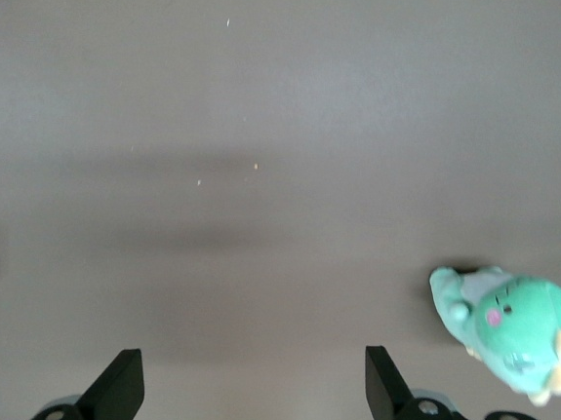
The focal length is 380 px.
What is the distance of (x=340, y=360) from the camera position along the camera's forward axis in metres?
0.566

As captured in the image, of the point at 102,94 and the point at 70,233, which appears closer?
the point at 102,94

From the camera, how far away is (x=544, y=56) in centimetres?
46.8

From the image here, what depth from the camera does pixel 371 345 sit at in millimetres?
560

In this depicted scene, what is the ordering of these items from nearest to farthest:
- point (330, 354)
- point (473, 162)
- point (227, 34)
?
point (227, 34) → point (473, 162) → point (330, 354)

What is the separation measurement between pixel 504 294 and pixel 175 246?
1.349ft

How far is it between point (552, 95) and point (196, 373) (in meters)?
0.628

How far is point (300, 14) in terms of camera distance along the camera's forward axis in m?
0.462

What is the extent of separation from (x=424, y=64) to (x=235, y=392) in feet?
1.774

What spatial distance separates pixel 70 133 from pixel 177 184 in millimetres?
154

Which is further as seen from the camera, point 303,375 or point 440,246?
point 303,375

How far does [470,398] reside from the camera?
0.579 m

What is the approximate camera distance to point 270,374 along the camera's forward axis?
574 mm

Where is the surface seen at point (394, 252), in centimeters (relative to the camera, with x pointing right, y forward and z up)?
(16.0, 52.8, -6.0)

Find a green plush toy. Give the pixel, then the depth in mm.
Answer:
(515,330), 377 mm

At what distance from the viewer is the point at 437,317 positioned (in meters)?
0.549

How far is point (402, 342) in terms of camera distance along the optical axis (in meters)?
0.559

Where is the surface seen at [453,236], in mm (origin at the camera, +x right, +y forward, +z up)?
(239, 521, -37)
